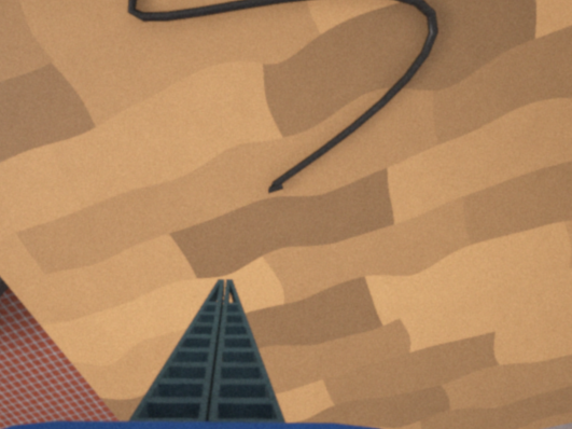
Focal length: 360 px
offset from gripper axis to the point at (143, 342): left by 3.2 in; down by 5.7 in
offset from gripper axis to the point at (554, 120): right by 8.0 in; up by 1.9 in
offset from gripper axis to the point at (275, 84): right by 1.0 in; up by 2.8 in
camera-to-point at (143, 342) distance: 12.3 in
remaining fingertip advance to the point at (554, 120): 4.2 in
